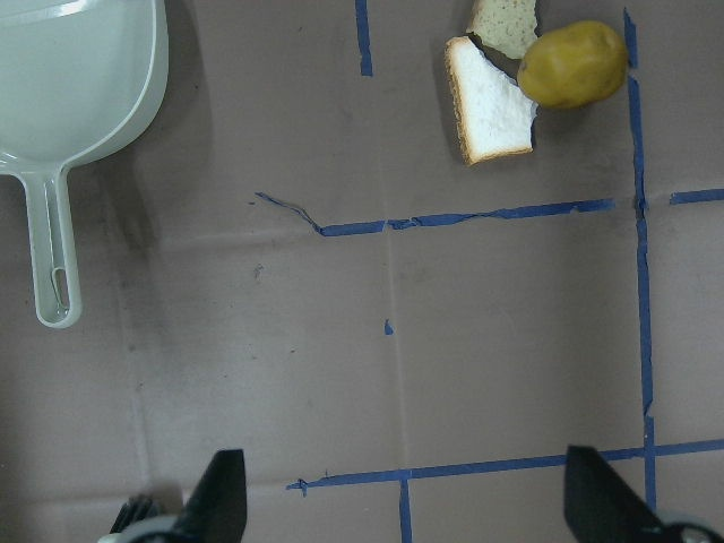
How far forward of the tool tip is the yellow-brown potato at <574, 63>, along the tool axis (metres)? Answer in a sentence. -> For the fingertips to be even with the yellow-brown potato at <574, 63>, the arm must advance 0.276 meters.
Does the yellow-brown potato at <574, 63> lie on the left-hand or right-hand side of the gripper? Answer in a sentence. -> To line up with the yellow-brown potato at <574, 63>, the gripper must shift right.
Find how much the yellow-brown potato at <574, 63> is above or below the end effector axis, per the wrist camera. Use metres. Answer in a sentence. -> To line the gripper up with the yellow-brown potato at <574, 63> in its own frame, it must move 0.192 meters up.
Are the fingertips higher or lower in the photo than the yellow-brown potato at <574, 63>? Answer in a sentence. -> The fingertips are lower in the photo.
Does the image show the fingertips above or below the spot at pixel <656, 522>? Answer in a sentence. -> The fingertips appear above the spot at pixel <656, 522> in the image.
